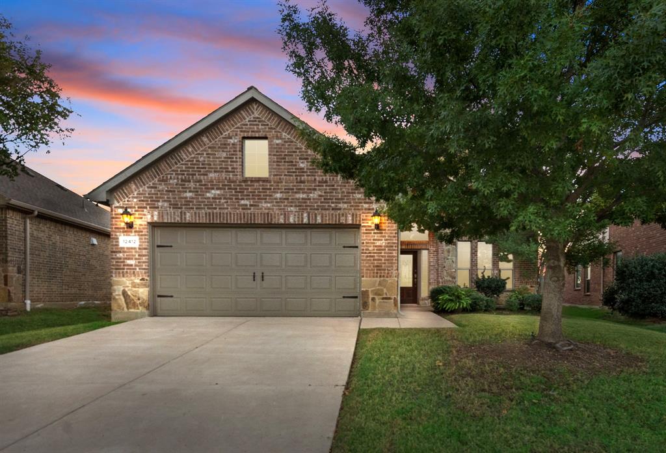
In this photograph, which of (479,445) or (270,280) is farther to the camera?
(270,280)

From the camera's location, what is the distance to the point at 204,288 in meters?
11.1

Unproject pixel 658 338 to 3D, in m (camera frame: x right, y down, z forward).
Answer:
(6.16, 2.12, 8.03)

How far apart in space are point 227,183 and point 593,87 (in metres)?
8.38

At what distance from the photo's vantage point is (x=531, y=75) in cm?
460

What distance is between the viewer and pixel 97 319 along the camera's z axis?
13.4 metres

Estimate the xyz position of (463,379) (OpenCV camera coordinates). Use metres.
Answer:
(1.60, 1.88, 5.20)

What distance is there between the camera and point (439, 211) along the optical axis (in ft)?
20.5

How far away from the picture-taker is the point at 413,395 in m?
4.74

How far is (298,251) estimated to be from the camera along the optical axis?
1108 cm

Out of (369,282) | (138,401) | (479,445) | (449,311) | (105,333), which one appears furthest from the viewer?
(449,311)

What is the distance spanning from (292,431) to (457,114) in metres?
3.91

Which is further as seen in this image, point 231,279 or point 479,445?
point 231,279

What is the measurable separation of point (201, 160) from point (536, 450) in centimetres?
958

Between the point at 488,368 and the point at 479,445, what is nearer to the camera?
the point at 479,445

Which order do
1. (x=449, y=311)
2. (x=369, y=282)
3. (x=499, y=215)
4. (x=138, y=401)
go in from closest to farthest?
(x=138, y=401) < (x=499, y=215) < (x=369, y=282) < (x=449, y=311)

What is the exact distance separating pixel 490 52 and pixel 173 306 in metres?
9.46

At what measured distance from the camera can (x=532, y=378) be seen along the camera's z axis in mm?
5215

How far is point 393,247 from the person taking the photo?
35.7 ft

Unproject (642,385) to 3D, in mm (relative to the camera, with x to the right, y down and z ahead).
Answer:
(3668, 1882, 5020)

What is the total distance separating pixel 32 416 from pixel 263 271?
6949 mm

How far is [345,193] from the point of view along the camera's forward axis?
1087 cm

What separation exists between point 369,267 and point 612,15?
7063mm
